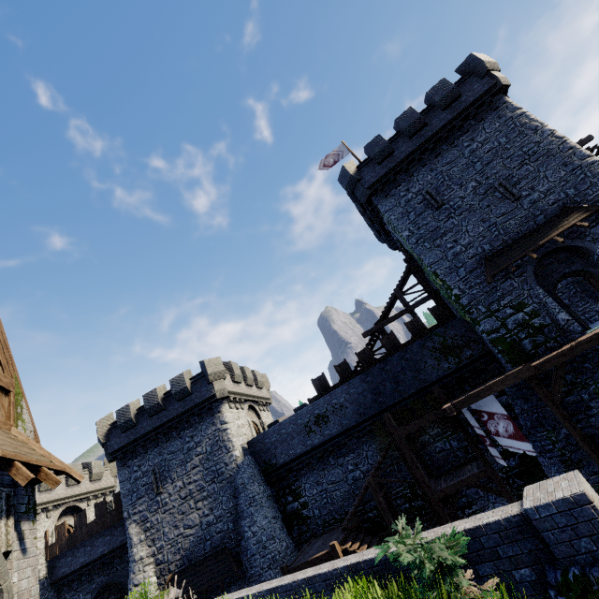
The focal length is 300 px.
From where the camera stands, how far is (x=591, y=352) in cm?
1380

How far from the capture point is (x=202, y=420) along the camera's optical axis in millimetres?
22516

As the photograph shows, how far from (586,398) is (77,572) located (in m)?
36.7

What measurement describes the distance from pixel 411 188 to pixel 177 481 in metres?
26.3

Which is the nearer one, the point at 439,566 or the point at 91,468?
the point at 439,566

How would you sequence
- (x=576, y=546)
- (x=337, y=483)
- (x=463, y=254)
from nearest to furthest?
(x=576, y=546), (x=463, y=254), (x=337, y=483)

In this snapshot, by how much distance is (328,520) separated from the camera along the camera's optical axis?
63.7ft

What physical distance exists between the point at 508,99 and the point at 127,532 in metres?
38.1

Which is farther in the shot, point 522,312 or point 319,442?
point 319,442

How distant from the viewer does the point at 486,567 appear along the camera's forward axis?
557 cm

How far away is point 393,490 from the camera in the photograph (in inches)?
724

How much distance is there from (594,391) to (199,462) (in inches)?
915

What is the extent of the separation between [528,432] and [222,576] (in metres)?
18.9

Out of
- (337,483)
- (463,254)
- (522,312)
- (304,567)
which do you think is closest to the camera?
(304,567)

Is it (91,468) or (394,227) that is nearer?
(394,227)

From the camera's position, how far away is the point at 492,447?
12.9 metres

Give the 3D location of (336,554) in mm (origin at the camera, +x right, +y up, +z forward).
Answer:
(1726, -11909, 13984)

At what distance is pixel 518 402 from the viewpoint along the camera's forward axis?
574 inches

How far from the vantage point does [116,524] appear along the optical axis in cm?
2434

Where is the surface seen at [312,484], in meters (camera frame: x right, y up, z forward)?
(0.86, -12.62, 20.45)

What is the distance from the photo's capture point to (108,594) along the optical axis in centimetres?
2455

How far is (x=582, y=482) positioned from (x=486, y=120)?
69.1 ft

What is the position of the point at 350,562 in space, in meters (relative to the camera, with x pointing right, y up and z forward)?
(1.22, -6.30, 7.16)
